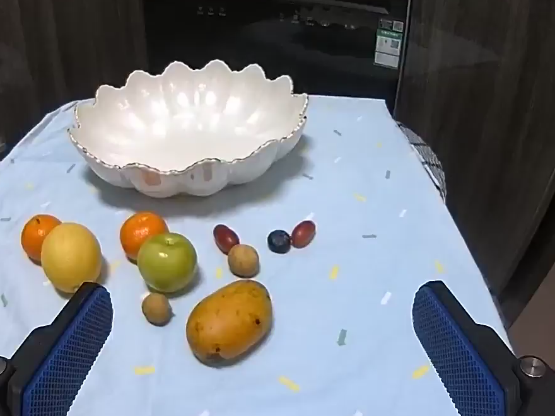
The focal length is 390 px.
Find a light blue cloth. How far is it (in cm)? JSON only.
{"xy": [319, 401], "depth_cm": 21.9}
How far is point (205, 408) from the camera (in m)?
0.215
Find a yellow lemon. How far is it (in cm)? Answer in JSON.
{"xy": [70, 256], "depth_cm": 27.3}
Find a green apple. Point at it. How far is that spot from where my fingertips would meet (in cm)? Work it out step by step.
Where the fingertips would meet: pixel (265, 280), depth ≈ 12.9 cm
Green apple: pixel (167, 262), depth ≈ 28.3 cm
Ahead = object depth − fingertip depth = 28.3 − 12.9 = 15.4 cm
Right of the fingertips ≈ -7.3 cm
Down from the fingertips ≈ 3.1 cm
Straight-line distance = √(ahead² + right² + down²) = √(15.4² + (-7.3)² + 3.1²) = 17.3 cm
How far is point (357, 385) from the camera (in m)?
0.228
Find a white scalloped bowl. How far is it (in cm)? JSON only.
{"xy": [193, 133], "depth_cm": 51.9}
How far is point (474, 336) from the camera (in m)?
0.078
